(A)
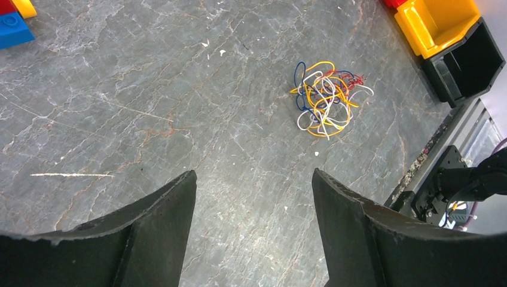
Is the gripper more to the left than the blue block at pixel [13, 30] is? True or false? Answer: false
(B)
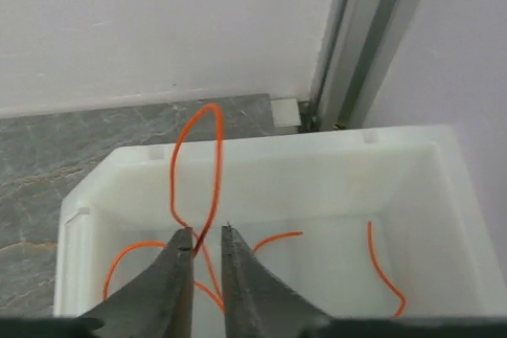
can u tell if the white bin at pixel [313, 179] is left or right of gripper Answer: That's right.
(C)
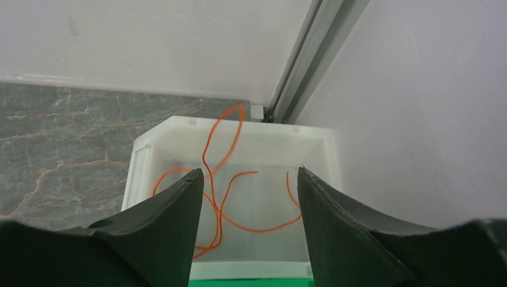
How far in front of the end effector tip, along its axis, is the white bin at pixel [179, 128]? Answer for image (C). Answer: That'd be 6.4 cm.
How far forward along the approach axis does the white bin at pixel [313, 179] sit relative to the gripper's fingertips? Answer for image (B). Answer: Something like 5.2 cm.
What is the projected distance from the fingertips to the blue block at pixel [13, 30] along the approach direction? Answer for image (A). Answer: Around 14.1 cm to go.
